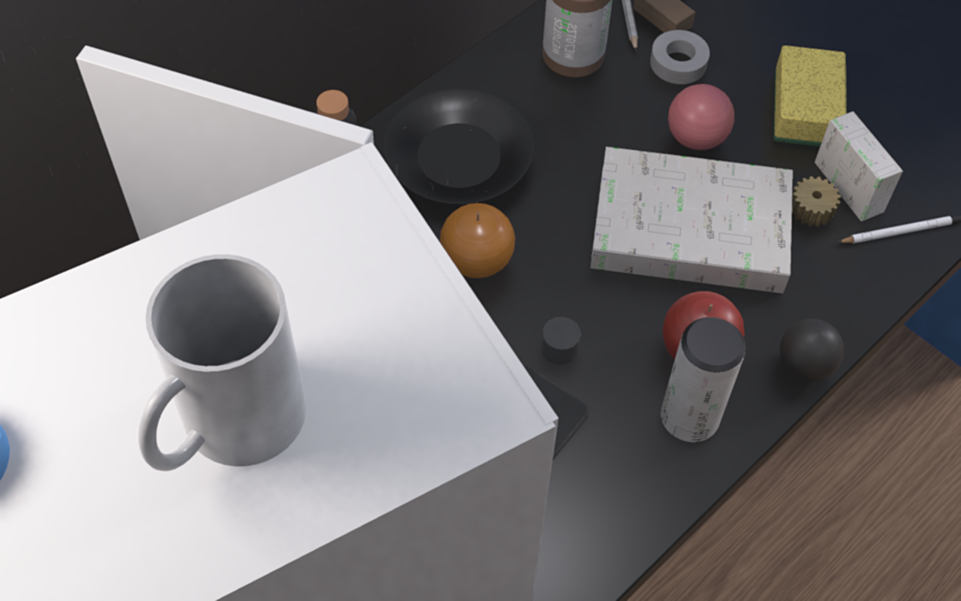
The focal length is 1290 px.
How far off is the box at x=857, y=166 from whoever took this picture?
Its depth is about 1.3 m.

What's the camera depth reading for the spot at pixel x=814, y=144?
I'd say 1.3 m.

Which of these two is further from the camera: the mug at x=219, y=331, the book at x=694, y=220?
The book is farther.

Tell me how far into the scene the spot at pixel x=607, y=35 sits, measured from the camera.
Roughly 1.4 m.

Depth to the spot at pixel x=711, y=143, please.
I'd say 1.3 m.

